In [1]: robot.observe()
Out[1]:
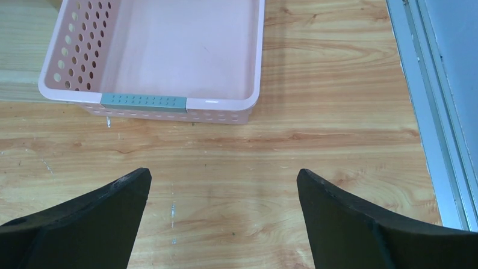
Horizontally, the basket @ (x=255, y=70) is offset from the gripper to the right.
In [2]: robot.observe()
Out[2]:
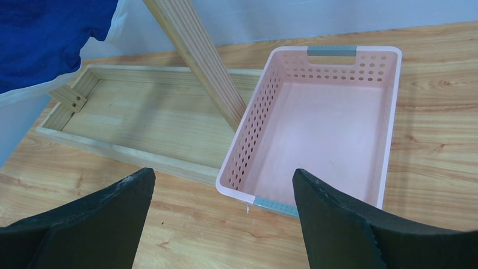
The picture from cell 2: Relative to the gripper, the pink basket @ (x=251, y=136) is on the right.
